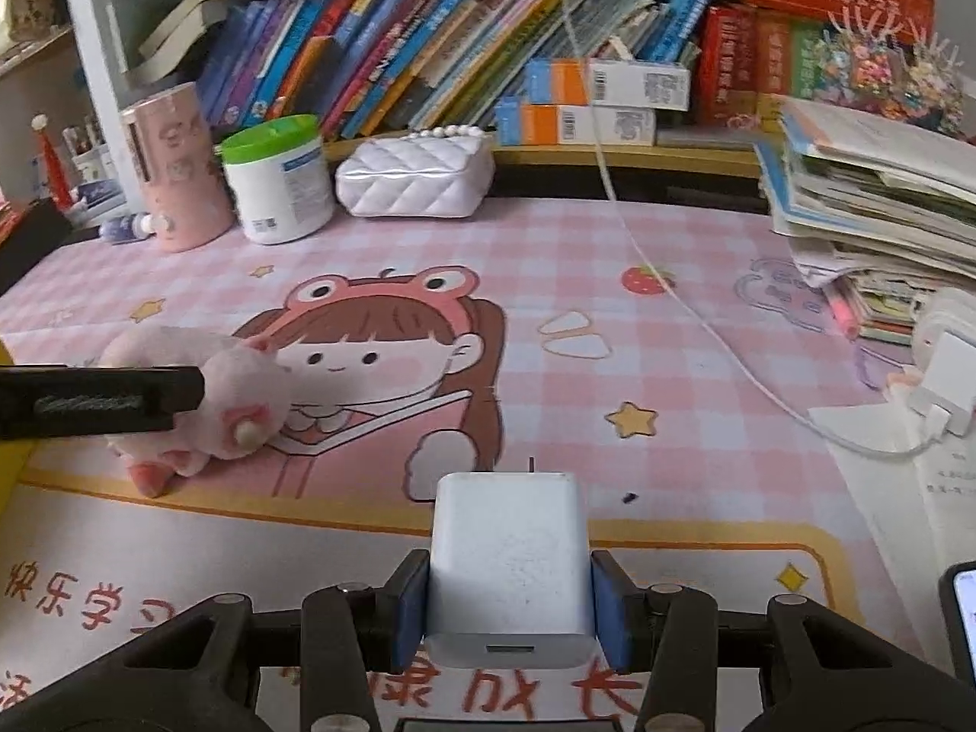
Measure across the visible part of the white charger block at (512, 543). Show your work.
Actual size ≈ 5.0 cm
Edges: (512, 472), (512, 669)
Size in the image = 669 − 472 = 197 px
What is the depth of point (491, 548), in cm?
13.2
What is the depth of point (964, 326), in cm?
23.7
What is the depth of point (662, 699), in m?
0.063
